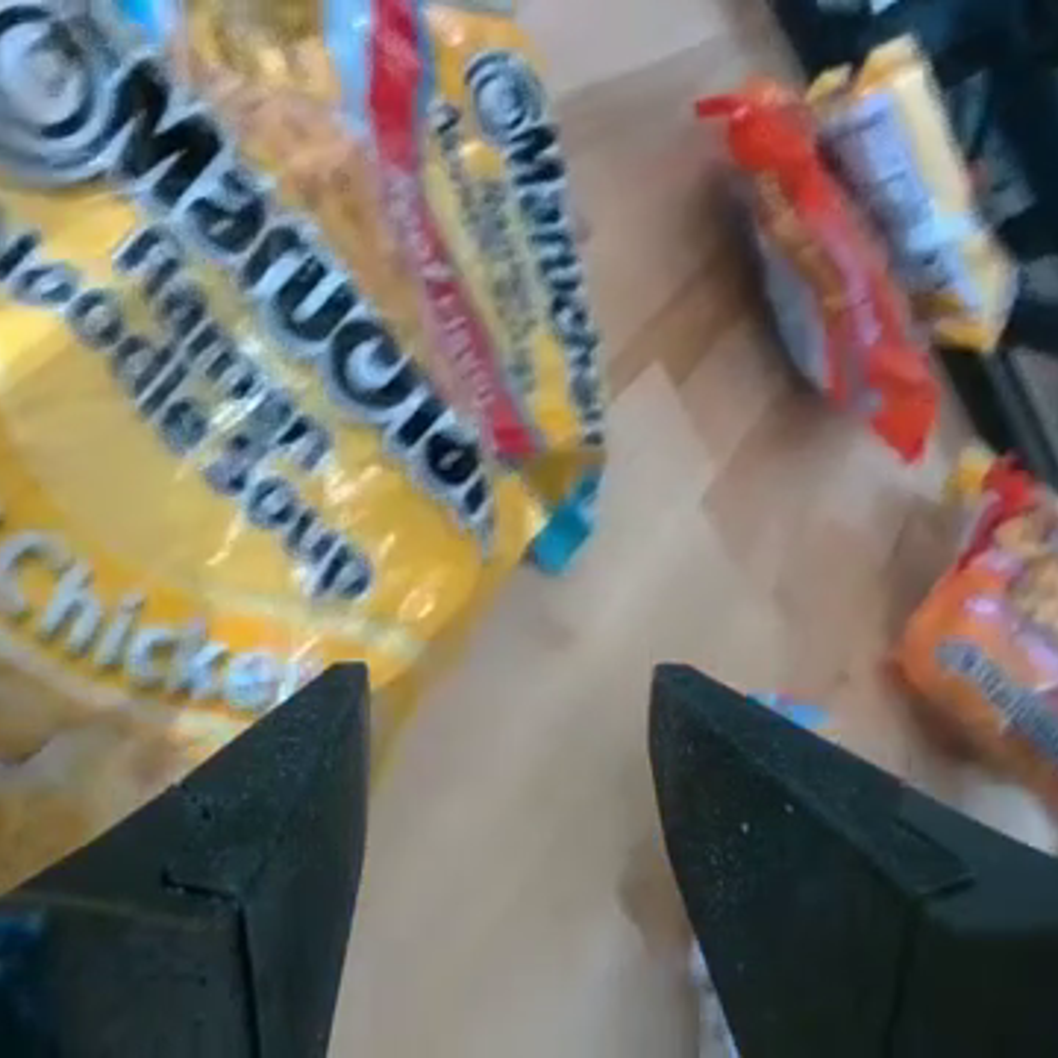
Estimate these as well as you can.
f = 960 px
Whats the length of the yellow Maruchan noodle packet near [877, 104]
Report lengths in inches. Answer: It measures roughly 4.6 in.
